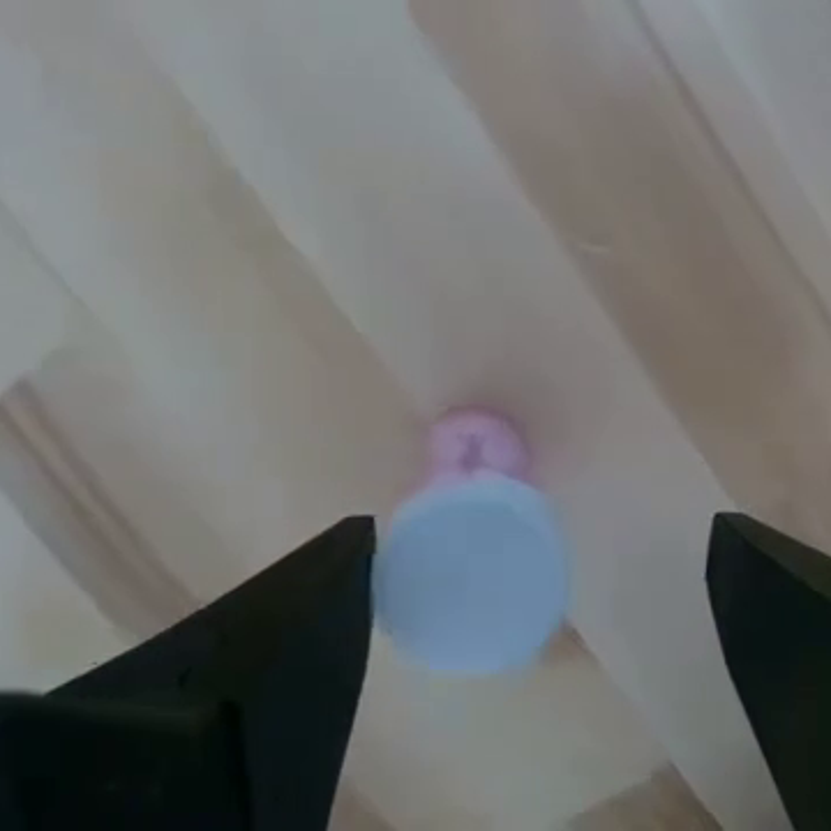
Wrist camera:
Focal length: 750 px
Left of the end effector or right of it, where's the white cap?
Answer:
The white cap? left.
